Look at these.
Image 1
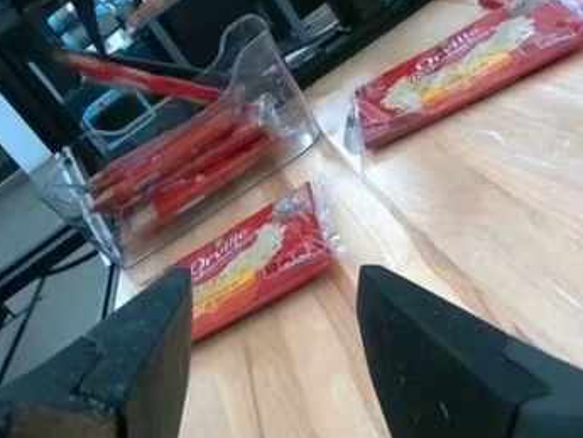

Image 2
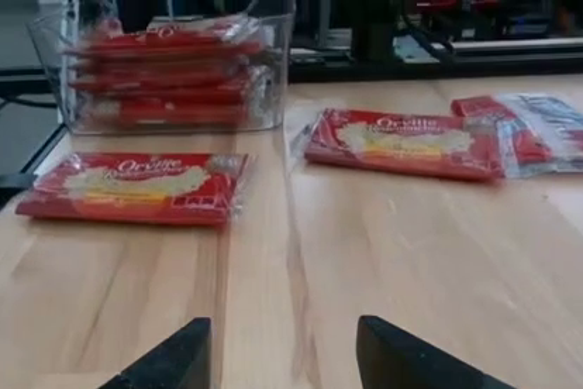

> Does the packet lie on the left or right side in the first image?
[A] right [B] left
A
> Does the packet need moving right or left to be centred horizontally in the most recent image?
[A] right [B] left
A
